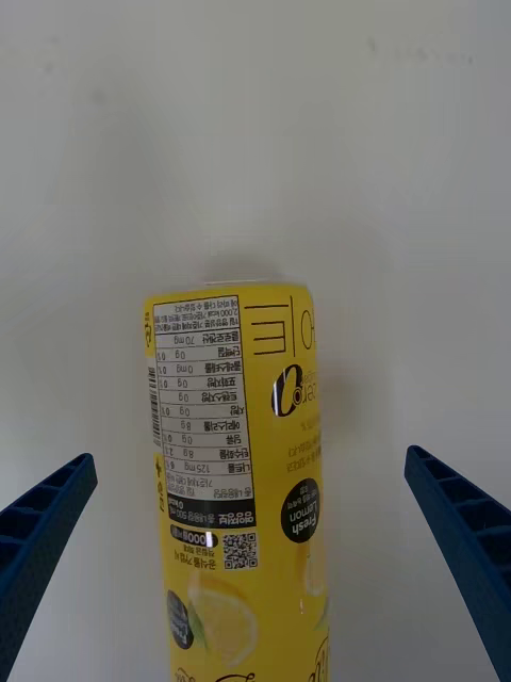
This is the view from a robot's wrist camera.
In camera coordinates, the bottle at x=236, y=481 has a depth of 13.2 centimeters.
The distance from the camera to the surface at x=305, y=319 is 14.3 centimeters.
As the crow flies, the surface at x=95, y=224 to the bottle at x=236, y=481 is 13.0 centimeters.
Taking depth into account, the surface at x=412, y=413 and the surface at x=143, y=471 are 12.5 centimeters apart.
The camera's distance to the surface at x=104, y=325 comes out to 18.8 centimeters.
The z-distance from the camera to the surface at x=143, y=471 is 19.1 centimeters.
